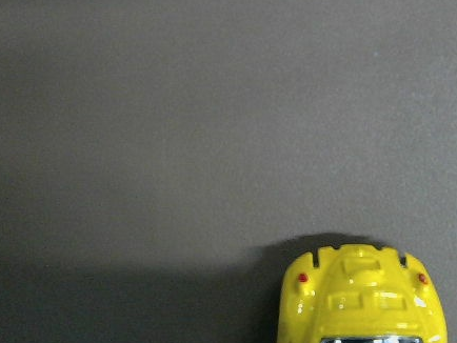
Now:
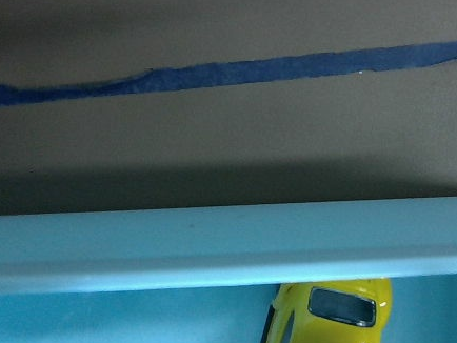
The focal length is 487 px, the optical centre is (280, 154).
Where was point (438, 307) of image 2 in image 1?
out of view
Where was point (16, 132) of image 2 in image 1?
out of view
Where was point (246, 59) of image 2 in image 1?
out of view
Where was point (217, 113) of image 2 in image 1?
out of view
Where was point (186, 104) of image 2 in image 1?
out of view
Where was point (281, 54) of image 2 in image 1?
out of view
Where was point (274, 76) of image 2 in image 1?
out of view
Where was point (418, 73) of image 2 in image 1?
out of view
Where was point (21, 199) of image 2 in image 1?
out of view
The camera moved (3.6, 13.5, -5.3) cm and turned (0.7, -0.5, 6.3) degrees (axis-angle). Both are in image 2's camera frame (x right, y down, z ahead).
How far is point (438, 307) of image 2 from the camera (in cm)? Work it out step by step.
In image 1: out of view, so can't triangulate
Depth by eye ≈ 22.2 cm
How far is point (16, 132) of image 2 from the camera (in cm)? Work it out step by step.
In image 1: out of view, so can't triangulate
Depth by eye ≈ 20.8 cm
